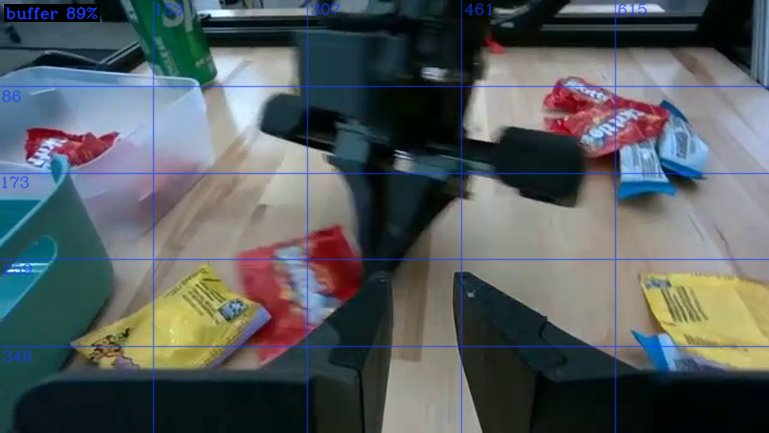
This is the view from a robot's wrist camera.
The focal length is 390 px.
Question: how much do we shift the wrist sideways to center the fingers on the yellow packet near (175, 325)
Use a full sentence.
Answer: Seen from the wrist camera, the yellow packet near (175, 325) is offset from the fingertips by 118 millimeters left.

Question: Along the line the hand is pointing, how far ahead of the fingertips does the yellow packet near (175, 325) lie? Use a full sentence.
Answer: Only counting the approach direction, the yellow packet near (175, 325) is forward of the fingertip plane by 68 millimeters.

